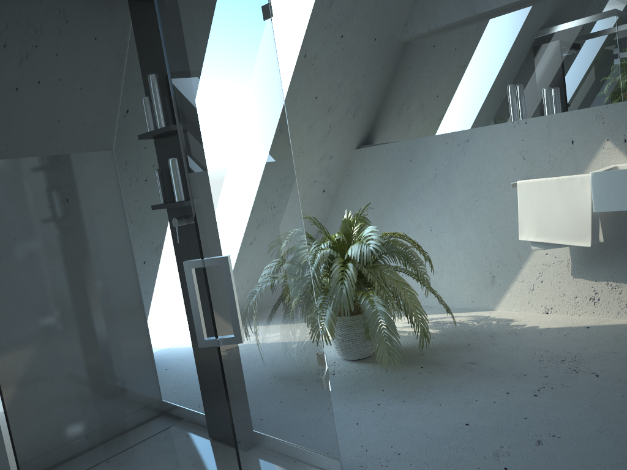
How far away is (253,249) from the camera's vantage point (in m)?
1.19

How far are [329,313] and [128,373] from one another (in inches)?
41.0

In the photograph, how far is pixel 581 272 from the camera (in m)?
3.24

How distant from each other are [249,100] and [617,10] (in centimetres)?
260

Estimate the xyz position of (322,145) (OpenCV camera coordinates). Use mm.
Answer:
(68, -638, 3886)

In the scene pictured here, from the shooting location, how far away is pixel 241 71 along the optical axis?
130 cm

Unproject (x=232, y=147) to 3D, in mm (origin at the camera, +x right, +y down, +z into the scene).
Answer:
(-169, -183, 1141)

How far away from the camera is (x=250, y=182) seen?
125 centimetres

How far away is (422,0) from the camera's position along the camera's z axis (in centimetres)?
359

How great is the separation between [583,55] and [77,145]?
9.14ft

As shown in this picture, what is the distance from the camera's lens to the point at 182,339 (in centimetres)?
257

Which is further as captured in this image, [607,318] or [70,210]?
[607,318]

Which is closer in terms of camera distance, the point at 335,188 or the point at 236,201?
the point at 236,201

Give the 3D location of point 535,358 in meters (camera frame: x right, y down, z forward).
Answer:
(1.13, 0.63, 2.78)

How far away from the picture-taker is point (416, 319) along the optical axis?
2.84 meters

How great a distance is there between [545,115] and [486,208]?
0.68 metres

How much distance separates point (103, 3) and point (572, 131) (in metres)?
2.54

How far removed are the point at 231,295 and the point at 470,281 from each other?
3109mm

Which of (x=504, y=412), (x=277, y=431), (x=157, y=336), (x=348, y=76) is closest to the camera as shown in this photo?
(x=277, y=431)

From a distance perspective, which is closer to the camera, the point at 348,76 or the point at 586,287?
the point at 586,287

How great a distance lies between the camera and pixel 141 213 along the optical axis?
2608mm

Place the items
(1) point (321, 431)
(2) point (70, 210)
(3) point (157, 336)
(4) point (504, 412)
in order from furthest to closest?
(3) point (157, 336) > (2) point (70, 210) > (4) point (504, 412) > (1) point (321, 431)

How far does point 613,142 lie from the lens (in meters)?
2.99
